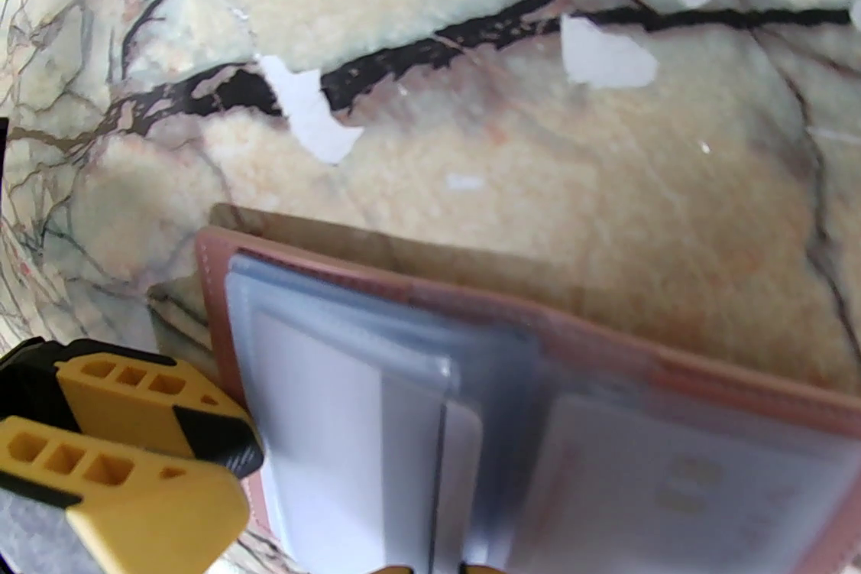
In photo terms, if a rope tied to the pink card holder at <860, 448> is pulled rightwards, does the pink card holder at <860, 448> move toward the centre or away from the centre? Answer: Away from the centre.
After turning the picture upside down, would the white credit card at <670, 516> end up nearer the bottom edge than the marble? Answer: No.
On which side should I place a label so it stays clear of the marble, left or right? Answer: Left.
